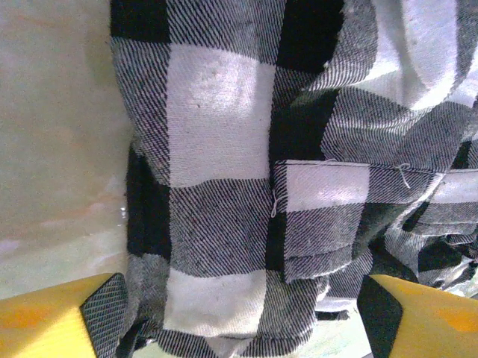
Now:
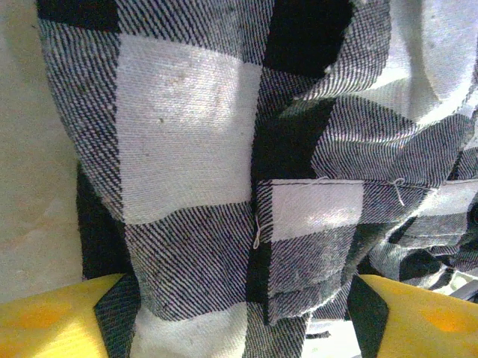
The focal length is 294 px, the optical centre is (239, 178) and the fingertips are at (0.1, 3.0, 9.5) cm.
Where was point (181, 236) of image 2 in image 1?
[211, 202]
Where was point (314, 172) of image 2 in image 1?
[323, 155]
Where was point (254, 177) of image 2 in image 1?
[271, 158]
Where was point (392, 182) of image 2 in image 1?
[397, 166]
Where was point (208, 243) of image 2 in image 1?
[232, 212]
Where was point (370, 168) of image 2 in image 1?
[376, 153]
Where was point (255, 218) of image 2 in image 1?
[273, 192]
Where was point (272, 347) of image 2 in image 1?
[288, 306]
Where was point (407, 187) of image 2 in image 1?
[413, 172]
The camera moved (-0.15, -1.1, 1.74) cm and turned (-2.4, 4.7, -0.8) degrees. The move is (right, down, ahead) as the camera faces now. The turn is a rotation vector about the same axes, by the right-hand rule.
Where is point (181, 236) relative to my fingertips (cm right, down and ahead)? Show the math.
Match in image 1: (211, 202)
Lens distortion: small
Corrected for the turn = (211, 202) rotated by (2.4, -4.7, 0.8) degrees = (186, 189)
Disparity in y = 189 - 236 = -47 px
Pixels from centre = 189 - 178 = 11 px
Depth = (focal length * move down - pixels from centre * move ahead) / disparity = (294 * (-1.1) - 11 * 1.74) / (-47) = (-323.4 - 19.14) / (-47) = -342.54 / (-47) = 7.3 cm
Right of the camera = (x - centre x) * depth / focal length = (181 - 239) * 7.3 / 294 = -1.4 cm
Down from the camera = (y - centre y) * depth / focal length = (236 - 178) * 7.3 / 294 = 1.4 cm
From the fingertips = (right, down, depth) - fingertips = (-1.4, 1.4, 7.3) - (0.1, 3.0, 9.5) = (-1.5, -1.6, -2.2) cm
Between the fingers? no
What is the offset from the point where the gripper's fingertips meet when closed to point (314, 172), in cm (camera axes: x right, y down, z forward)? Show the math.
Match in image 1: (323, 155)
Lens distortion: small
Corrected for the turn = (323, 155) rotated by (2.4, -4.7, 0.8) degrees = (298, 144)
Disparity in y = 144 - 172 = -28 px
Pixels from centre = 144 - 178 = -34 px
Depth = (focal length * move down - pixels from centre * move ahead) / disparity = (294 * (-1.1) - (-34) * 1.74) / (-28) = (-323.4 - (-59.16)) / (-28) = -264.24 / (-28) = 9.4 cm
Right of the camera = (x - centre x) * depth / focal length = (314 - 239) * 9.4 / 294 = 2.4 cm
Down from the camera = (y - centre y) * depth / focal length = (172 - 178) * 9.4 / 294 = -0.2 cm
From the fingertips = (right, down, depth) - fingertips = (2.4, -0.2, 9.4) - (0.1, 3.0, 9.5) = (2.3, -3.2, -0.1) cm
Between the fingers? no
